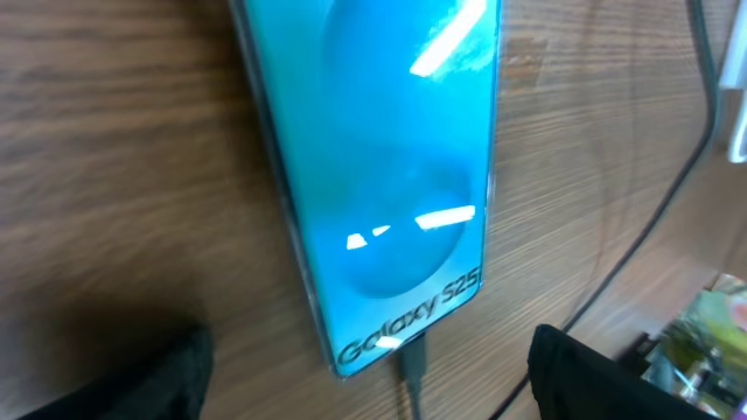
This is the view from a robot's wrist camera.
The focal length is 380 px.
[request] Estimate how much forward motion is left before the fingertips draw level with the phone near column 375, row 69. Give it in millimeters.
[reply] 18 millimeters
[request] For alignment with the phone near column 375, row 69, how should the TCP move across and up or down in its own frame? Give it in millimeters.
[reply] 1 millimeter right, 64 millimeters up
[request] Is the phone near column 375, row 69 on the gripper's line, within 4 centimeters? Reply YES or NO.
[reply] NO
